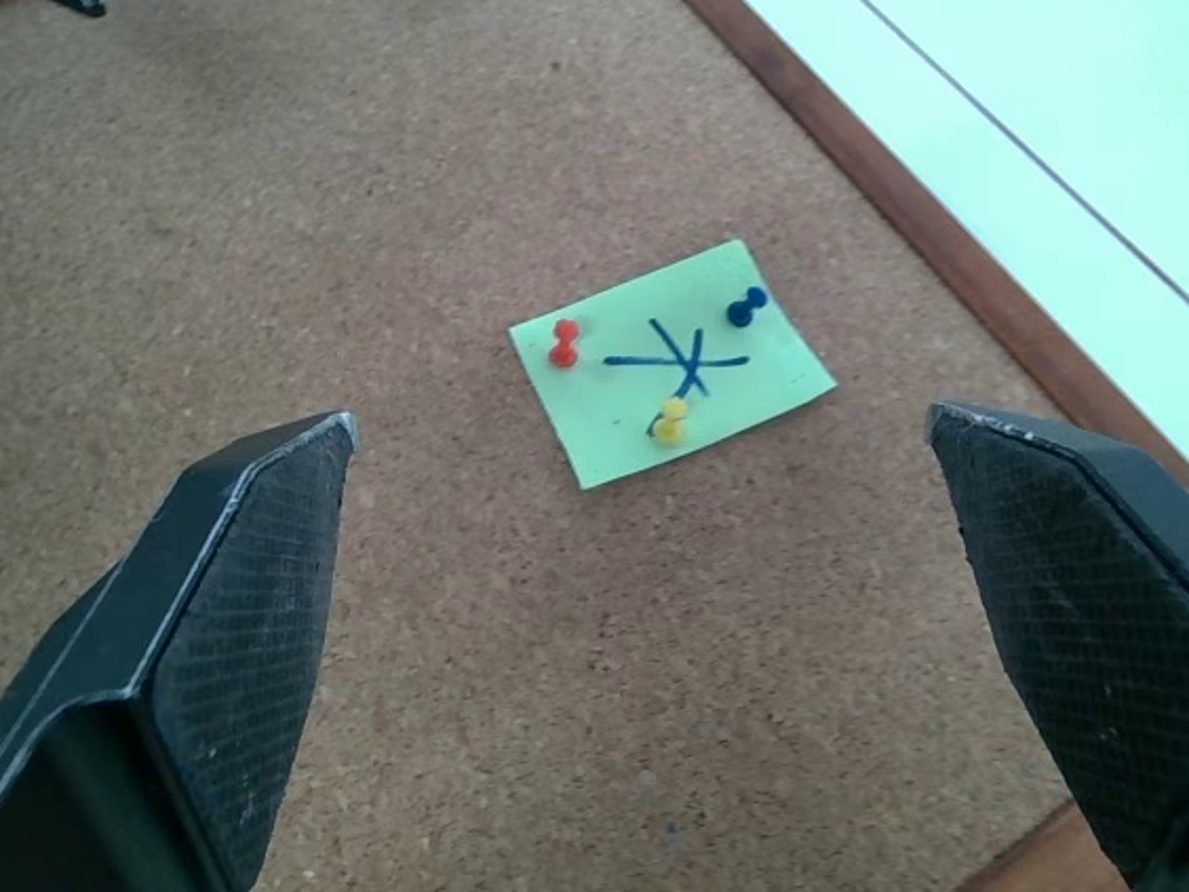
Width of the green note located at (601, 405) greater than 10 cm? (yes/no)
no
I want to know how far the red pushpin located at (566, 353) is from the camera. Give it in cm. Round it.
about 23 cm
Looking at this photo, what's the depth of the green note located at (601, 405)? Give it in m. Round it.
about 0.22 m
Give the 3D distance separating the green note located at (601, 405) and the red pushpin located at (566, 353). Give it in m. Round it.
about 0.02 m
